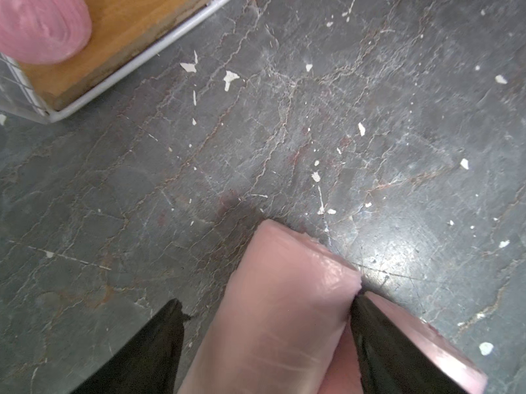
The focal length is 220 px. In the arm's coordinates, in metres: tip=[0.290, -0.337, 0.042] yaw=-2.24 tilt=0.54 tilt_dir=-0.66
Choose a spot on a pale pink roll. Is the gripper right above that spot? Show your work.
Pale pink roll: pixel (306, 273)
Spot straight below the gripper: (267, 313)
Gap right in the picture ≈ 0.014 m
Gap up in the picture ≈ 0.020 m
Picture right, in the arm's axes = (cos(yaw), sin(yaw)) = (cos(-2.24), sin(-2.24)) = (-0.620, -0.784)
Picture up, in the arm's axes = (-sin(yaw), cos(yaw)) = (0.784, -0.620)
Move = gap right · picture right + gap up · picture up = 0.014 · (-0.620, -0.784) + 0.020 · (0.784, -0.620) = (0.007, -0.023) m
New position = tip + move = (0.290, -0.337) + (0.007, -0.023) = (0.297, -0.360) m
Distance to move = √(0.007² + (-0.023)²) = 0.024 m
Lined up (within 0.02 m)? 0.024 ≥ 0.02, so no
